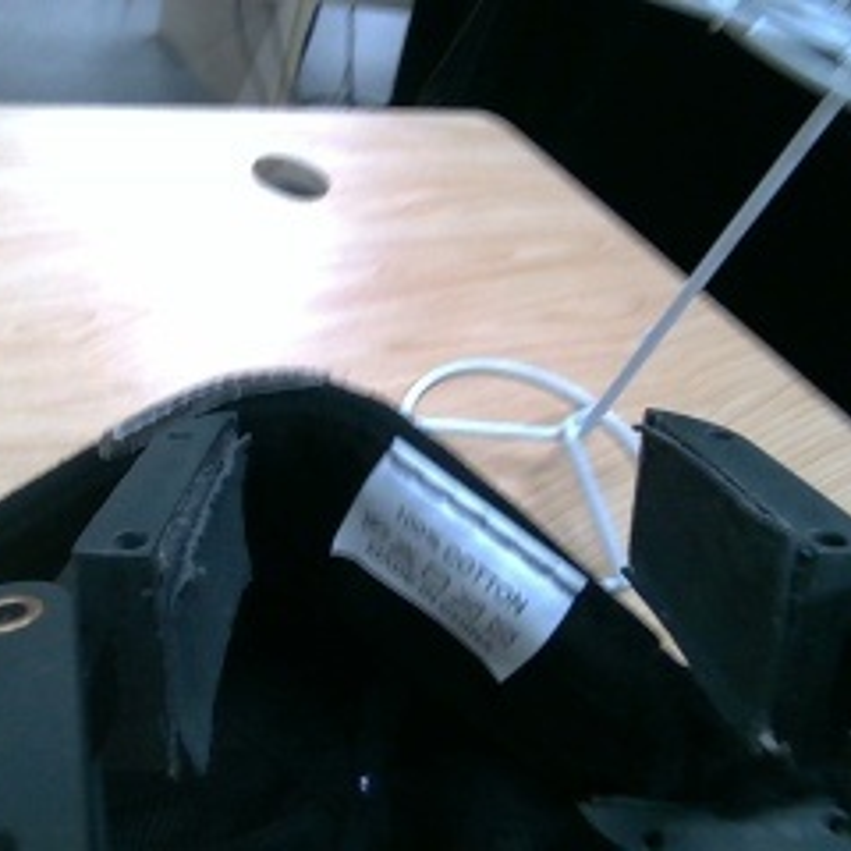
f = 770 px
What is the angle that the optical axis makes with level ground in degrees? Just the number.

41

